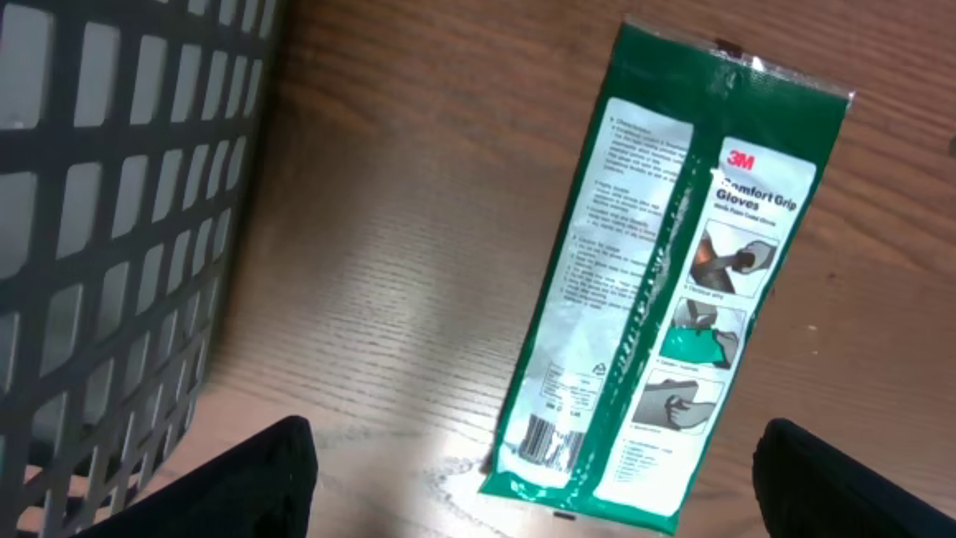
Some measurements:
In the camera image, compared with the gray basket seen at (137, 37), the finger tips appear lower.
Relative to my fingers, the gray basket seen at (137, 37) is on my left.
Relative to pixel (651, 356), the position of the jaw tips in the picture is lower.
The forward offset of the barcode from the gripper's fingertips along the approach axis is 18.2 cm.
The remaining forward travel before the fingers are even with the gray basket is 8.8 cm.
